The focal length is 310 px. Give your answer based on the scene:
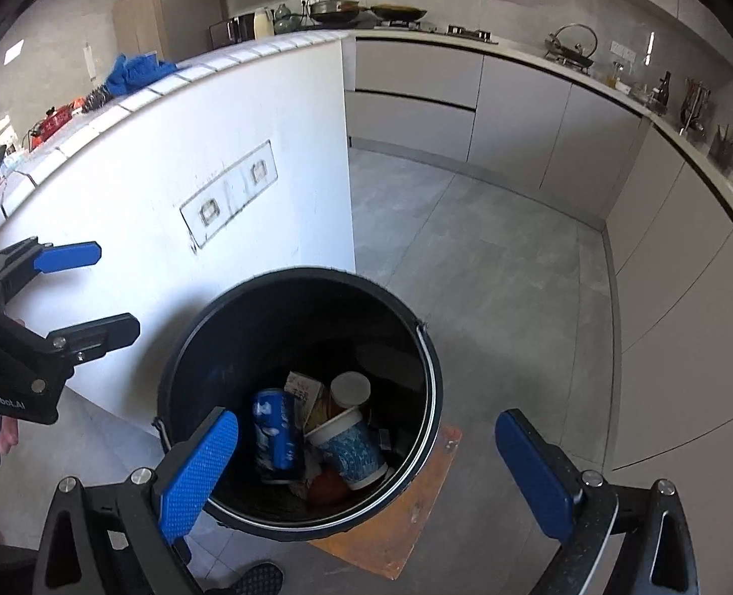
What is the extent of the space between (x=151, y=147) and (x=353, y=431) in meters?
0.378

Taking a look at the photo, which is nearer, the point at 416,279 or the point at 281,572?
the point at 281,572

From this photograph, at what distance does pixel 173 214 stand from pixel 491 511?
0.961 meters

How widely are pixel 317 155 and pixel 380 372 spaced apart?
1.434ft

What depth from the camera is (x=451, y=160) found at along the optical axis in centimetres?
157.7

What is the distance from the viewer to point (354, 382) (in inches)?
14.93

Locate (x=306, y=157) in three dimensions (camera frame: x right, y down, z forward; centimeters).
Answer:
(-11.0, -26.0, 52.3)

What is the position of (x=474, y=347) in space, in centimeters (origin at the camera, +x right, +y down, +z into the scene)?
(35.6, 16.0, 96.1)

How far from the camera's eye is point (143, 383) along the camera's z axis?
34.3cm

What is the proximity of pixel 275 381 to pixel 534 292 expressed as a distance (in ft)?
3.494

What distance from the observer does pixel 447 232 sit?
1.301 metres

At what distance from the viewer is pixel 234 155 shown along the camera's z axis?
14.56 inches

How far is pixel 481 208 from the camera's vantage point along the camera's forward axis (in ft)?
4.632

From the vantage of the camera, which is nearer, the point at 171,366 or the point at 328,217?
the point at 171,366

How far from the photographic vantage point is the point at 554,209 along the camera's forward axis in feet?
4.748

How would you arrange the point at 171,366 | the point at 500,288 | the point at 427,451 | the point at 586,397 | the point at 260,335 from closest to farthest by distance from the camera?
the point at 427,451
the point at 171,366
the point at 260,335
the point at 586,397
the point at 500,288

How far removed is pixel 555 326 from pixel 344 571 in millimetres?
1076

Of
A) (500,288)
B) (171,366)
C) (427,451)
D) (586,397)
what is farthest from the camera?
(500,288)

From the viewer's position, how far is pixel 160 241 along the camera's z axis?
314mm

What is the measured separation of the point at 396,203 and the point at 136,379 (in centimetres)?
131.4

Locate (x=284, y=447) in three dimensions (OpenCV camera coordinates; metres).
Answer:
(-0.093, 0.166, 0.308)

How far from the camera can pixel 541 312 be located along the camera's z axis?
3.414ft

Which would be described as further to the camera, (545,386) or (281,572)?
(545,386)
